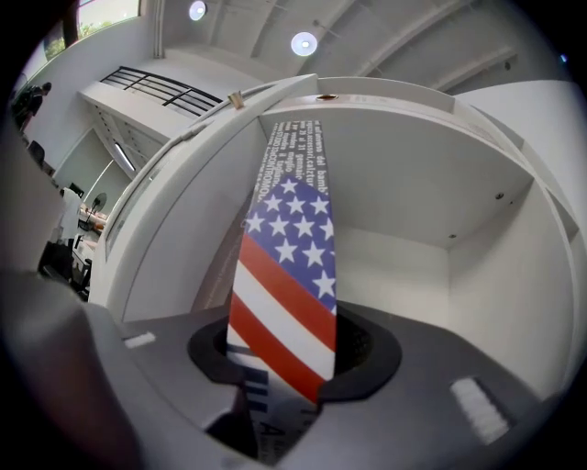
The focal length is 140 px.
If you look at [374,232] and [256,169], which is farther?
[374,232]

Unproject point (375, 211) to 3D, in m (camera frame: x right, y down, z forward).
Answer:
(0.147, -0.039, 0.230)

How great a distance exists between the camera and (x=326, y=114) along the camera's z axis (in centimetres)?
12.3

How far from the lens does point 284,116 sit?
0.140 metres

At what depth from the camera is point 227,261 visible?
5.13 inches

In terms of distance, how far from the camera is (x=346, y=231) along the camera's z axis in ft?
0.974

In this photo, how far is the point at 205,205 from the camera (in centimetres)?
11.5

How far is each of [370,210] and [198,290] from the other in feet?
0.919

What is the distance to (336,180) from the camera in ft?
0.671

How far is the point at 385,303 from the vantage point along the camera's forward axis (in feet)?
0.718

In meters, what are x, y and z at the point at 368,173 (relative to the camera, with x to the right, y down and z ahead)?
(0.102, -0.083, 0.171)

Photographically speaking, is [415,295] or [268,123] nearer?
[268,123]

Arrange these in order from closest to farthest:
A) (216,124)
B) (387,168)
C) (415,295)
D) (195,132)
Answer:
(216,124)
(387,168)
(195,132)
(415,295)

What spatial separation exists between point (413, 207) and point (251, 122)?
26.7cm

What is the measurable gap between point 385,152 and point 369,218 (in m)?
0.142

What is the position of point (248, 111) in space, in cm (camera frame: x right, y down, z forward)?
(-5.5, -14.1, 12.7)

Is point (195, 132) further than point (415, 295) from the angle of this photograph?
No

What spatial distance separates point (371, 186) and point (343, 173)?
0.048 metres

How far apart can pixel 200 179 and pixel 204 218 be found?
0.036 metres

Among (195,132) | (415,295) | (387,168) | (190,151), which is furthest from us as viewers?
(415,295)

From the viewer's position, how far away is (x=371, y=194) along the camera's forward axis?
20.0 centimetres

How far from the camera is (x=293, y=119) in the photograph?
14.1cm

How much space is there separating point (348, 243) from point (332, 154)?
185 millimetres
